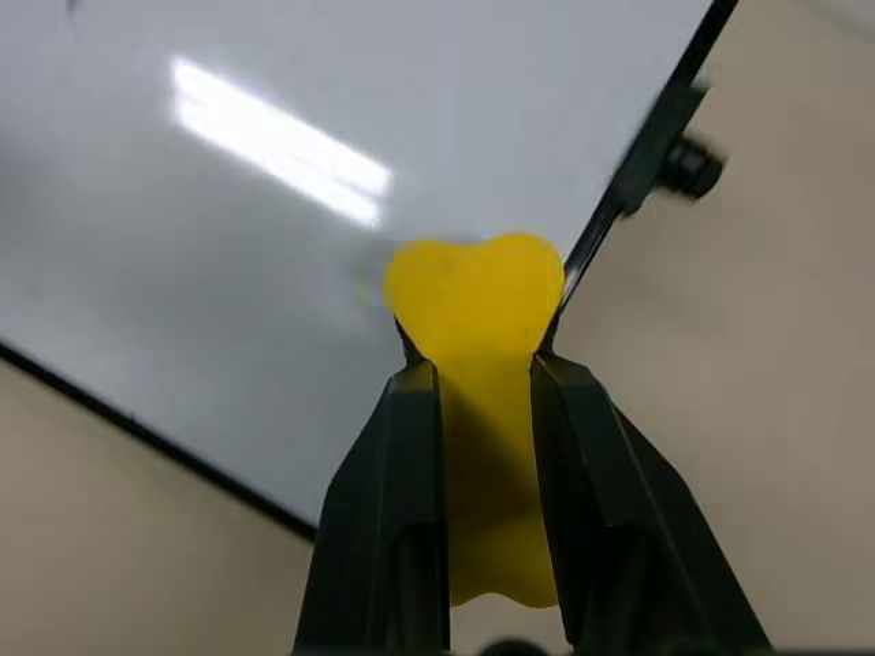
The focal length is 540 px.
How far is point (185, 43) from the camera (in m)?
0.13
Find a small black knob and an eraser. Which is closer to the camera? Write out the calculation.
Small black knob: pixel (688, 167), depth ≈ 12.2 cm
Eraser: pixel (473, 304), depth ≈ 9.8 cm
Compare the depths: 9.8 < 12.2
Closer to the camera: eraser
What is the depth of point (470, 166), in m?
0.13
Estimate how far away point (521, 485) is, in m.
0.09
